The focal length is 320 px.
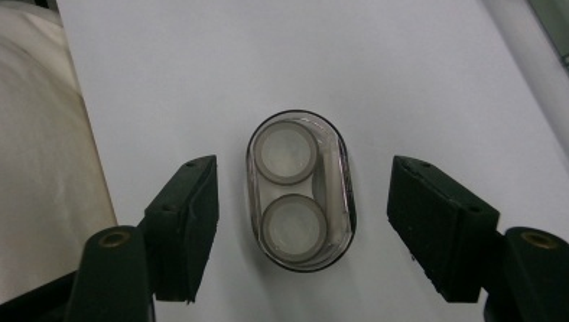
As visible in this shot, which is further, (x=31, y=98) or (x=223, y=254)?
(x=31, y=98)

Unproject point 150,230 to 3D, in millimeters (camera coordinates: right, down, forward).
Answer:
(-28, 14, 65)

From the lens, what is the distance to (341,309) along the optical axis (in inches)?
5.24

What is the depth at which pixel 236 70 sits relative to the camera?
15.1 centimetres

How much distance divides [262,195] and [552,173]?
0.13 m

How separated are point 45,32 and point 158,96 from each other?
12.7 centimetres

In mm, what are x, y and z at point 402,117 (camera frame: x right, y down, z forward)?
(55, -20, 149)

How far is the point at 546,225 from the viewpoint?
142 mm

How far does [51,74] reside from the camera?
0.19 m

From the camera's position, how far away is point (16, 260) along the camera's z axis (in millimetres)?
126

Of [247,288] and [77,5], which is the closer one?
[247,288]

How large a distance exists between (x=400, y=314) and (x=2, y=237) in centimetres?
16.8

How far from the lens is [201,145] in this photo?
14.4cm

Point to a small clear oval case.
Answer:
(301, 189)

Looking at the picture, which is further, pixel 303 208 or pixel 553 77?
pixel 553 77

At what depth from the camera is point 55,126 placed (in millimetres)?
156

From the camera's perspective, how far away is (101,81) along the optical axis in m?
0.15

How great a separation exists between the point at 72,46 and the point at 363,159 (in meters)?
0.15
